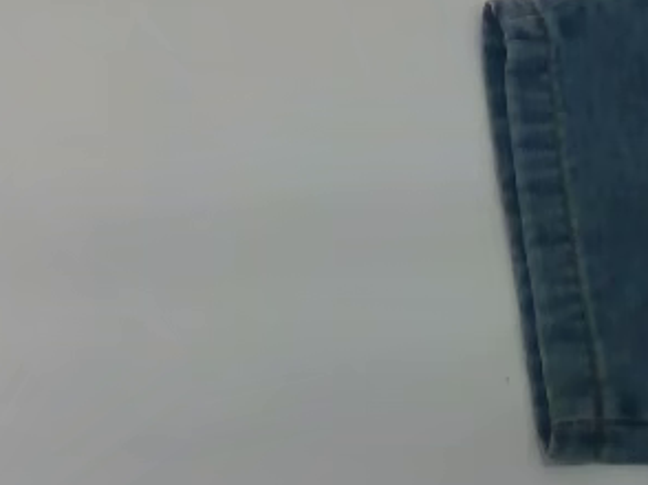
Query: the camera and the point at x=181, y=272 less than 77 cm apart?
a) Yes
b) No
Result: a
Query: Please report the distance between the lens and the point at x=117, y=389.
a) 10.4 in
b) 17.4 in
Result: b
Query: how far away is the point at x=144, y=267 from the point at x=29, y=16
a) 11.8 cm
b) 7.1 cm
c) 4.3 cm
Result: a
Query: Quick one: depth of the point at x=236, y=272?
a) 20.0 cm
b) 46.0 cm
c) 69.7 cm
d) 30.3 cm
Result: b
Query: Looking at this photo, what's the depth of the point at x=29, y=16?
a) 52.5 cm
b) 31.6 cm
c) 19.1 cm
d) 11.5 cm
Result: a
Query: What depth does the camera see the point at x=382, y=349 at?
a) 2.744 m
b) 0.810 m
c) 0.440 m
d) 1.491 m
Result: c
